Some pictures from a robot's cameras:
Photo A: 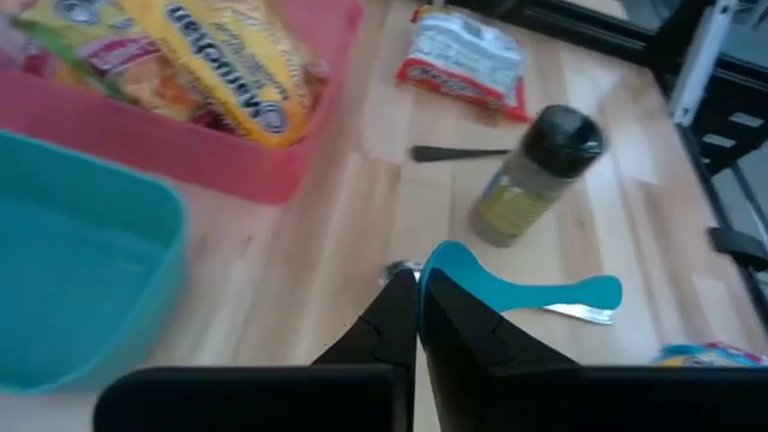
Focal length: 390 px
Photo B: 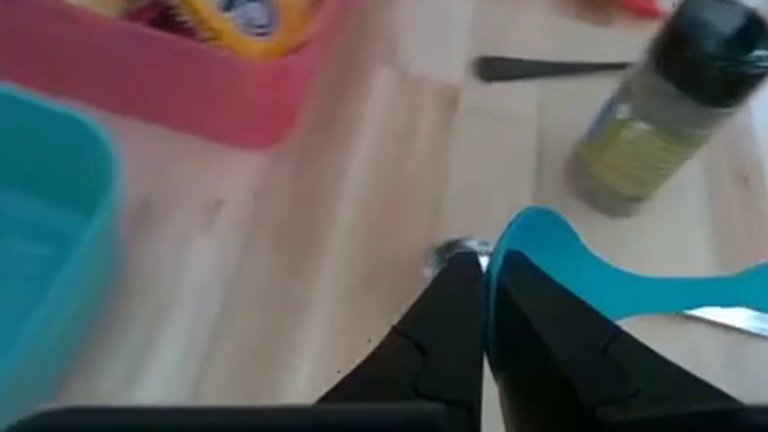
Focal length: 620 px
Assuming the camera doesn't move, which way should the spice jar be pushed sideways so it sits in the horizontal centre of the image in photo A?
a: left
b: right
a

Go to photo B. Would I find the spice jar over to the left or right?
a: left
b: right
b

